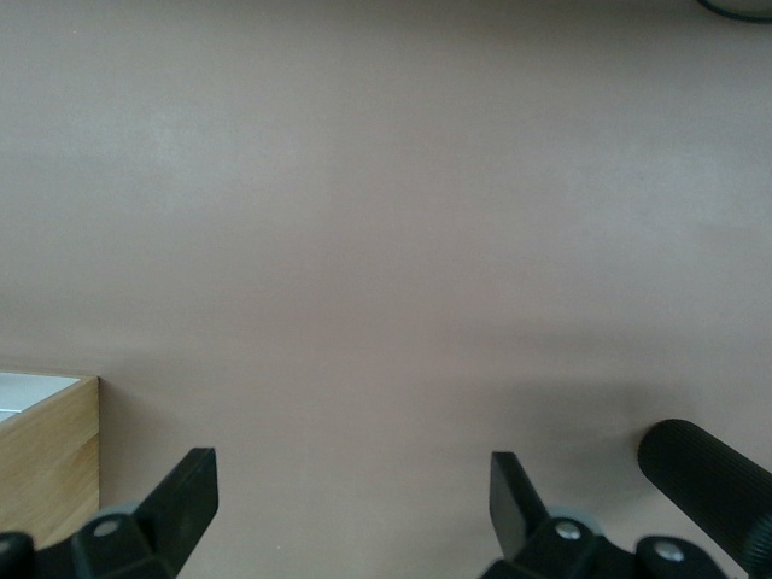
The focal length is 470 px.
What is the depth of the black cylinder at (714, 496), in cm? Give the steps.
Physical span ≈ 9.0 cm
Edges: (693, 519), (749, 459)
Span in pixels = √((749 − 693)² + (519 − 459)²) = 82 px
Distance from the camera = focal length × physical span ÷ span in pixels = 470 × 9.0 ÷ 82 = 51.6 cm
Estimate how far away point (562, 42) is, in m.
0.535
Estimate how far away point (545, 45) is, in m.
0.535
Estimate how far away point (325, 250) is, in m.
0.562
